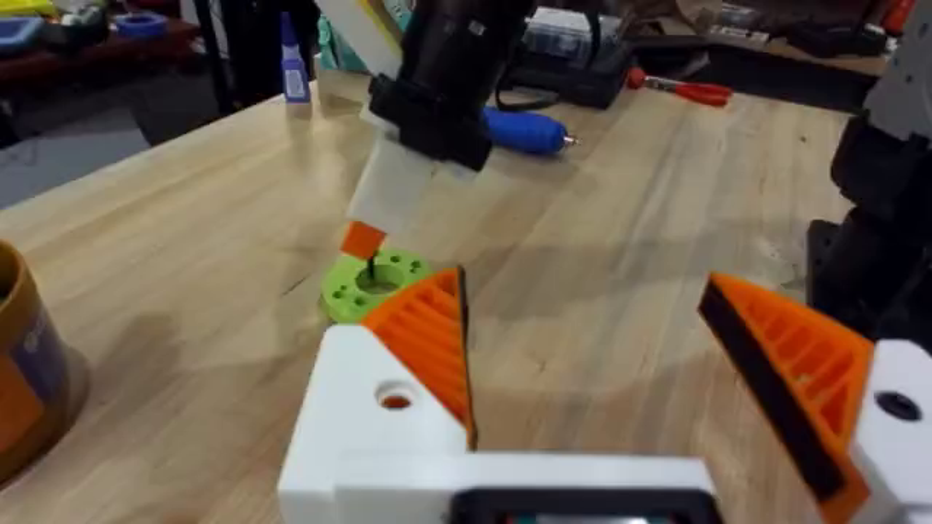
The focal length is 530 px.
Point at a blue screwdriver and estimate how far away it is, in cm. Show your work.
Location: (532, 133)
Opposite edges: (527, 151), (532, 114)
Apparent size = √((532 - 527)² + (151 - 114)²) = 37 px
Actual size ≈ 4.5 cm
Depth = focal length × actual size / apparent size = 530 × 4.5 / 37 = 64.5 cm
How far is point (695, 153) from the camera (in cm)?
68.0
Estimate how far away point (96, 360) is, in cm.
37.0
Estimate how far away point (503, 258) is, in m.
0.485
